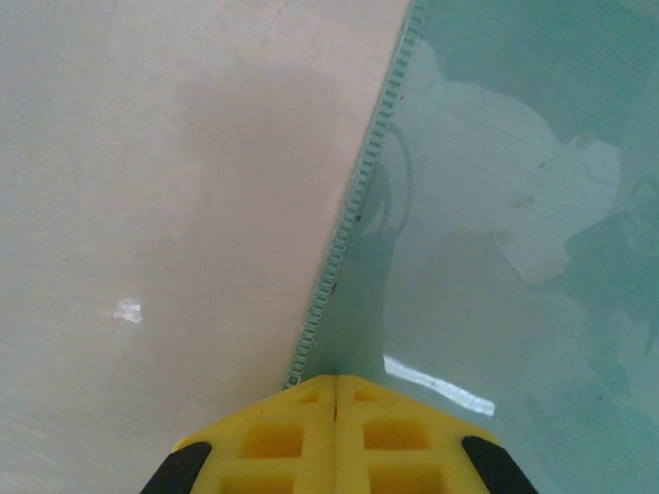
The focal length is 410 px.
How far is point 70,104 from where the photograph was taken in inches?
2.92

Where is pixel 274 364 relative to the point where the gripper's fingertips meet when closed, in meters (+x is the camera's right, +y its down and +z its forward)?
(-0.015, -0.007, 0.002)

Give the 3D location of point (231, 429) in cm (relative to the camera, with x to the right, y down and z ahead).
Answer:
(-1.7, 3.1, 6.8)

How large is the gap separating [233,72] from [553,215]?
78mm

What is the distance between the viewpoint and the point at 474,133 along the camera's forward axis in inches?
3.42

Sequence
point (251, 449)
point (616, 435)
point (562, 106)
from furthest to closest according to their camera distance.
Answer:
1. point (616, 435)
2. point (562, 106)
3. point (251, 449)

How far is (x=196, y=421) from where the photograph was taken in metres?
0.096

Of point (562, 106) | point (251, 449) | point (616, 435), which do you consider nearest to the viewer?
point (251, 449)

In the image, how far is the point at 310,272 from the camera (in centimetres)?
9.0

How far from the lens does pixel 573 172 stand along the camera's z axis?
93 millimetres

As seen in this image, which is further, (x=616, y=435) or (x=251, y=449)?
(x=616, y=435)

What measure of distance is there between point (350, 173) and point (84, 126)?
52 millimetres

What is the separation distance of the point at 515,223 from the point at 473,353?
3.4cm

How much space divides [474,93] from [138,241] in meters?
0.076

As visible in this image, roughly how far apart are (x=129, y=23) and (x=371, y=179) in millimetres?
54

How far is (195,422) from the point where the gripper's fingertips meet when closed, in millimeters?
35

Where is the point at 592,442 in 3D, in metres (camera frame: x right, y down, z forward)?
(0.076, 0.057, 0.116)

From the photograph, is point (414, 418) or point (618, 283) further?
point (618, 283)

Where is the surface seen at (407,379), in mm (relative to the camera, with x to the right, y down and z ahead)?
(19, 33, 101)

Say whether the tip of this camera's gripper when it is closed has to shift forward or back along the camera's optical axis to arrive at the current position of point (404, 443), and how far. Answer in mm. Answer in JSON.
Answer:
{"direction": "back", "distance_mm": 21}

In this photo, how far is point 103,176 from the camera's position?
0.257ft

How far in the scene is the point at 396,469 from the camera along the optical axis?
0.059 meters

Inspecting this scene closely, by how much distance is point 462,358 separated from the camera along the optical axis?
0.102 metres

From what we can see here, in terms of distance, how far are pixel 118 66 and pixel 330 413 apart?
7.4cm

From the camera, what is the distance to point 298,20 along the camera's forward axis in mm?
76

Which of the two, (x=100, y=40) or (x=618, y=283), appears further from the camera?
(x=618, y=283)

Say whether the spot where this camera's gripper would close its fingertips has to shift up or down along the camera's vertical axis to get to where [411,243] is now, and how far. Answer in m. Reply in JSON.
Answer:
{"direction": "up", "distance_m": 0.036}
